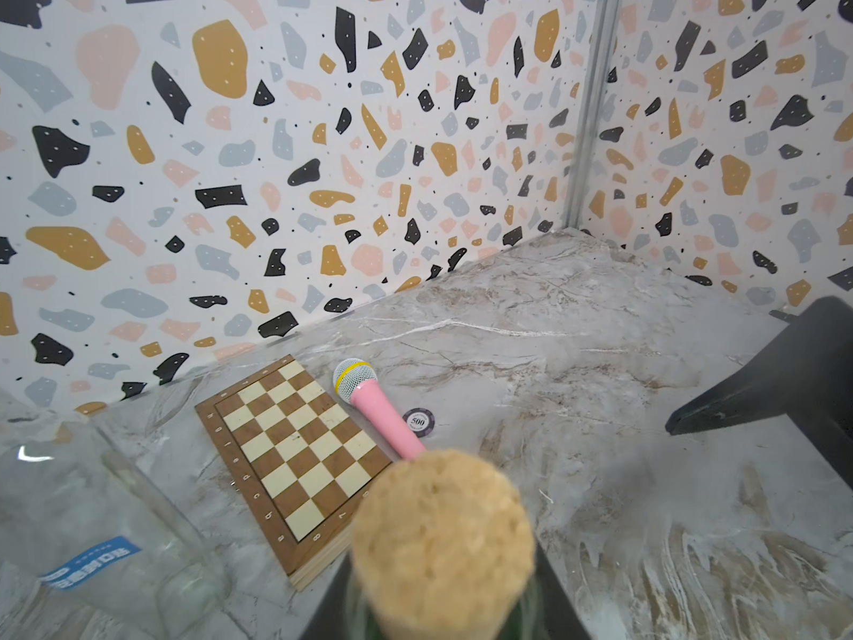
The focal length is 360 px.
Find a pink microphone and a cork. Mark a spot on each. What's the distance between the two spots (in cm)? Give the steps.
Pink microphone: at (355, 383), depth ≈ 41.8 cm
Cork: at (462, 561), depth ≈ 6.5 cm
Gap across the image ≈ 11.1 cm
Depth gap = 41.8 − 6.5 = 35.3 cm
Straight-line distance = √(gap across the image² + depth gap²) = √(11.1² + 35.3²) = 37.0 cm
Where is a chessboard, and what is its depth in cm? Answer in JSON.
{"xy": [302, 458], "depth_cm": 36.1}
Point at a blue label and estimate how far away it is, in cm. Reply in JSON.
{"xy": [114, 550], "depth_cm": 20.6}
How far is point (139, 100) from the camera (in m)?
0.369
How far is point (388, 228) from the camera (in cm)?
59.8
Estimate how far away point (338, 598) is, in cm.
6.8
